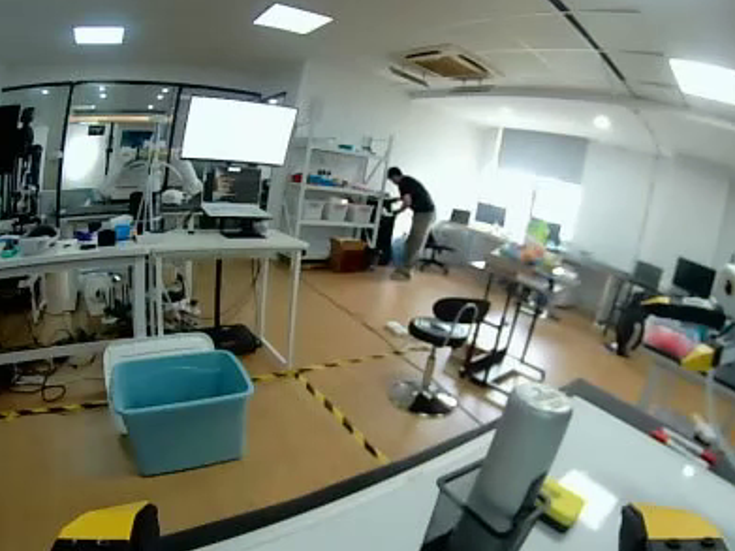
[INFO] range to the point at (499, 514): 0.25 metres
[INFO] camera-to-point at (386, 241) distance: 5.31 metres
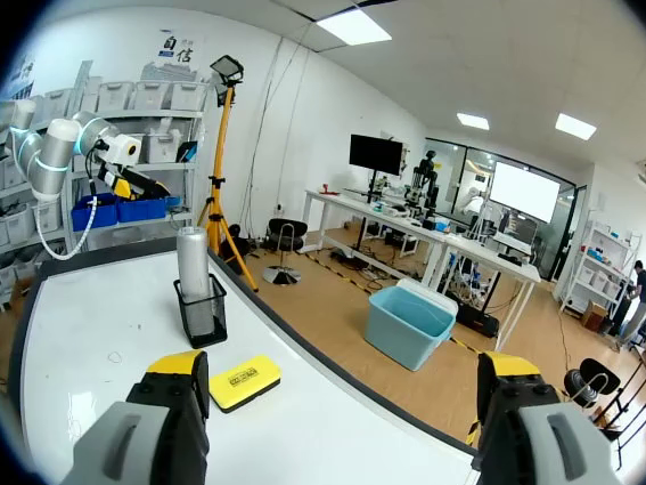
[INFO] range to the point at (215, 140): 2.18 metres
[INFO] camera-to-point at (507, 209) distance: 1.59 metres
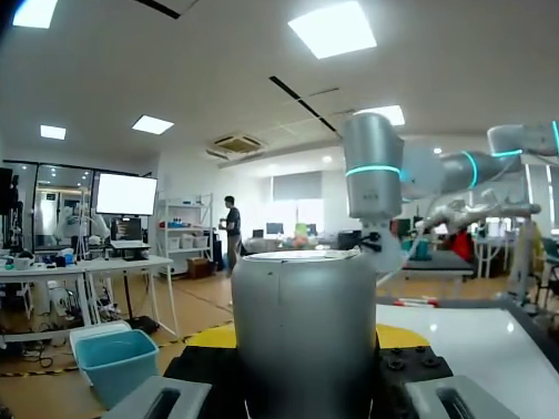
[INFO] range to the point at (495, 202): 1.02 metres
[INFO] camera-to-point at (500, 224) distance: 3.08 metres
